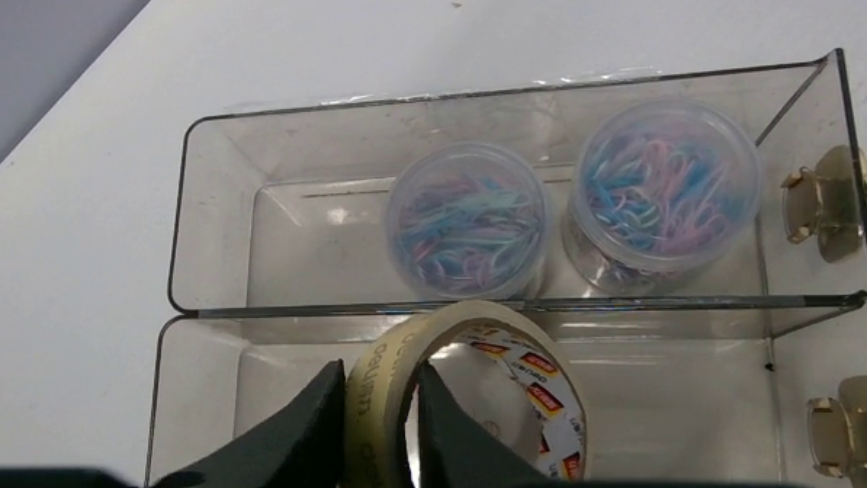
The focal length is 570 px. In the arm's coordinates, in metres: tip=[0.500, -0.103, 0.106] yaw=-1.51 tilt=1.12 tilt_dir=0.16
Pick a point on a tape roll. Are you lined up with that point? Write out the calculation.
Tape roll: at (381, 437)
Going straight down, the gripper lands at: (380, 377)
Offset right in the picture ≈ 0.006 m
Offset up in the picture ≈ -0.016 m
Picture right, in the arm's axes = (cos(yaw), sin(yaw)) = (cos(-1.51), sin(-1.51)) = (0.061, -0.998)
Picture up, in the arm's axes = (-sin(yaw), cos(yaw)) = (0.998, 0.061)
Move = offset right × picture right + offset up × picture up = 0.006 × (0.061, -0.998) + (-0.016) × (0.998, 0.061) = (-0.016, -0.007) m
Goal = tip + move = (0.500, -0.103) + (-0.016, -0.007) = (0.484, -0.110) m
Distance to move = √((-0.016)² + (-0.007)²) = 0.017 m
Lined up (within 0.02 m)? 0.017 < 0.02, so yes
